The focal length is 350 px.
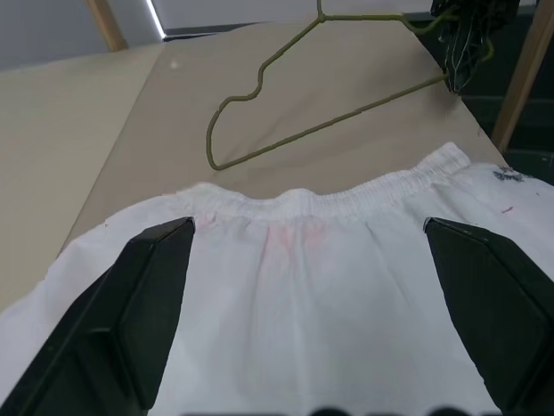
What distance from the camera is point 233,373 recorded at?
18.5 cm

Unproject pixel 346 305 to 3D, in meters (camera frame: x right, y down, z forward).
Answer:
(0.041, 0.058, 0.207)

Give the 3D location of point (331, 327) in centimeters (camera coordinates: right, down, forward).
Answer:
(3.1, 6.8, 19.9)

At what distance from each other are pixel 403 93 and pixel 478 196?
0.567 feet

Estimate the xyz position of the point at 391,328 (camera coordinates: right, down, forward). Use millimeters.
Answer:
(64, 68, 196)

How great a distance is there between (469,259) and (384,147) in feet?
0.811

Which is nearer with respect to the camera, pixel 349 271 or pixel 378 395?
pixel 378 395

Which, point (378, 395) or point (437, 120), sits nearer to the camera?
point (378, 395)

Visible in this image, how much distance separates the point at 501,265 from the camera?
0.235 feet

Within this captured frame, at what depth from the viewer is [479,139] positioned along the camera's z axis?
0.999 ft

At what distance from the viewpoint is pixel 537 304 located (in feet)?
0.203

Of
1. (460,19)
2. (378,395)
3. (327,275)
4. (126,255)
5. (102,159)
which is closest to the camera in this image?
(126,255)

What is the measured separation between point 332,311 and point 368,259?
0.143 feet

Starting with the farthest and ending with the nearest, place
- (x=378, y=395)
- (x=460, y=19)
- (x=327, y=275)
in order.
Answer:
(x=460, y=19) > (x=327, y=275) > (x=378, y=395)

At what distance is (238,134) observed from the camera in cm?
36.6

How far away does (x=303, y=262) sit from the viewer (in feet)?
0.752

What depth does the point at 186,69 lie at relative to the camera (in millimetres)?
505

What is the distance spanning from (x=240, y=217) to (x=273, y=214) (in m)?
0.025

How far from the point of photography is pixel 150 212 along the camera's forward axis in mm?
270

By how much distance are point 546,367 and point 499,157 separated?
0.272 meters

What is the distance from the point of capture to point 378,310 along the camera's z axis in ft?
0.668

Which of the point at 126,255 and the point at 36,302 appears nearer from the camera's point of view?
the point at 126,255

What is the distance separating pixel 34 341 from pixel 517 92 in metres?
0.842
